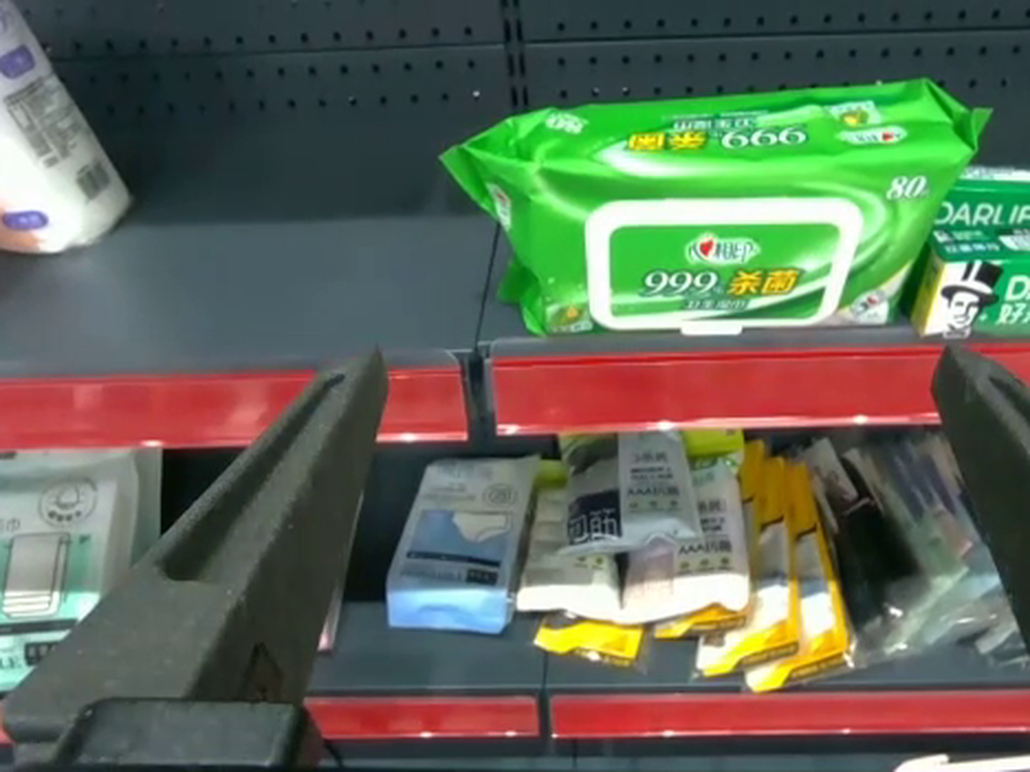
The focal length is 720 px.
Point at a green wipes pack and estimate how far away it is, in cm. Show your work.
Location: (711, 199)
Endpoints: (506, 230), (945, 197)
Span in the image = sqrt((945 - 506)**2 + (230 - 197)**2) = 440 px
Actual span ~ 20.0 cm
Depth = focal length * actual span / span in the image = 720 * 20.0 / 440 = 32.7 cm
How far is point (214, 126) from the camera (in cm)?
56.9
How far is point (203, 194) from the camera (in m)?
0.503
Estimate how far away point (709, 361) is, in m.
0.374
